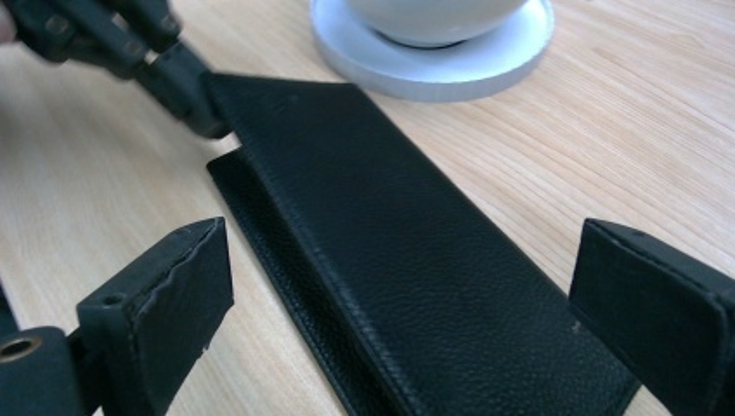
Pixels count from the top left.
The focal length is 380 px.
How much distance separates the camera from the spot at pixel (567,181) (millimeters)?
200 millimeters.
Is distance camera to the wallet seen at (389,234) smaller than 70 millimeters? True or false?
False.
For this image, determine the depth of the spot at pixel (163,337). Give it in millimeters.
64 millimeters.
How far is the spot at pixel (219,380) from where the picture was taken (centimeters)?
15 centimeters.
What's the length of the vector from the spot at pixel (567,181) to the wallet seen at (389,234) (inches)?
4 inches.
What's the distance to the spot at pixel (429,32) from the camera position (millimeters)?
213 millimeters.
